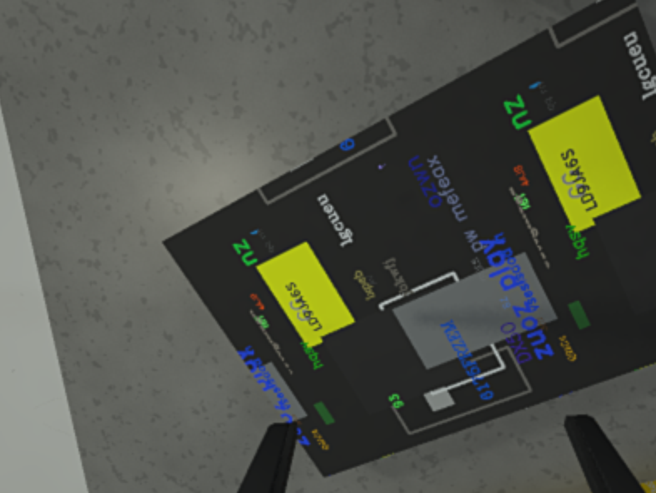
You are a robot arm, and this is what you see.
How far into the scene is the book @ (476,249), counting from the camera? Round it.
About 15 centimetres from the camera.
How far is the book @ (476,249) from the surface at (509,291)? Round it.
It's about 2 centimetres.
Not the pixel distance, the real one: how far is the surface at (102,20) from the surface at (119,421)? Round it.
Best guess: 19 centimetres.
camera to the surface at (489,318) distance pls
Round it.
That's 16 centimetres.
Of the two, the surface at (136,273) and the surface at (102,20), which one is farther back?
The surface at (136,273) is further away.
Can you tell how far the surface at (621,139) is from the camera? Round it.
Somewhere near 12 centimetres.
